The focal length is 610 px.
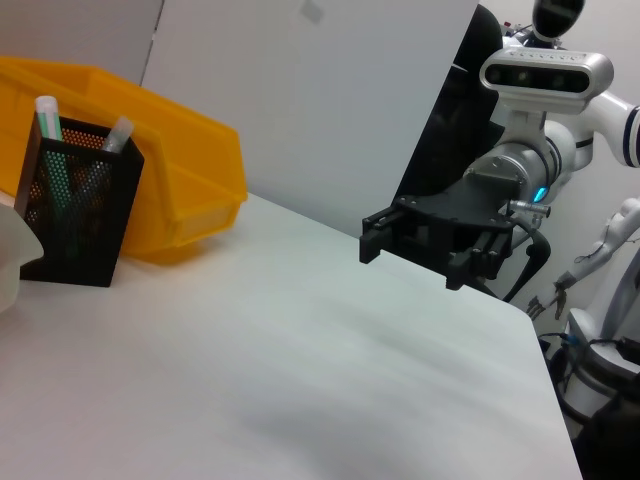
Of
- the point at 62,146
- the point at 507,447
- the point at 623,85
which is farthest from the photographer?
the point at 623,85

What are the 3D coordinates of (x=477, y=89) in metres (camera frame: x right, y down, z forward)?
(0.523, -0.490, 1.960)

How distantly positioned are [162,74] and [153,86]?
0.02 meters

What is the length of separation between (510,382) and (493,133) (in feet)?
6.17

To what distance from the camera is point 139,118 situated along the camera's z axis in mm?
643

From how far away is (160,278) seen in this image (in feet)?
1.74

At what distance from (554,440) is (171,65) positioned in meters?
0.68

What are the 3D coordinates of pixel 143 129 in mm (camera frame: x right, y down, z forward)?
(-137, -91, 495)

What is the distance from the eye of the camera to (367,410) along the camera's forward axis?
45.5cm

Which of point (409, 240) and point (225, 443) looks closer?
point (225, 443)

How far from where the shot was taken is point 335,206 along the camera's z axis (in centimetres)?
90.7

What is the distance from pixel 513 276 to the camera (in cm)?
273.4

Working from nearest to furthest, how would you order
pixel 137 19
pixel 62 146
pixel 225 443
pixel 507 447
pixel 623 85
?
pixel 225 443 < pixel 62 146 < pixel 507 447 < pixel 137 19 < pixel 623 85

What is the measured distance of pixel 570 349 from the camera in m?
2.67

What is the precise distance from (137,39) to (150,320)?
0.51 meters

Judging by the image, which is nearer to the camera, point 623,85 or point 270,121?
point 270,121

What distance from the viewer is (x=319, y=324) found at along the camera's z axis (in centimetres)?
56.0

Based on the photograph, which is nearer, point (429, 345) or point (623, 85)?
point (429, 345)

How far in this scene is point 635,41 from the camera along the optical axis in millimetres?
2451

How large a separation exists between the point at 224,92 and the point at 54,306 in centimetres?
51.6

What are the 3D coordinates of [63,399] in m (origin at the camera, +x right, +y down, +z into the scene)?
(-0.142, 0.089, 0.349)

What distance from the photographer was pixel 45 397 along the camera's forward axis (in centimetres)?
34.5

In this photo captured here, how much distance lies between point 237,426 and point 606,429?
1.26 meters
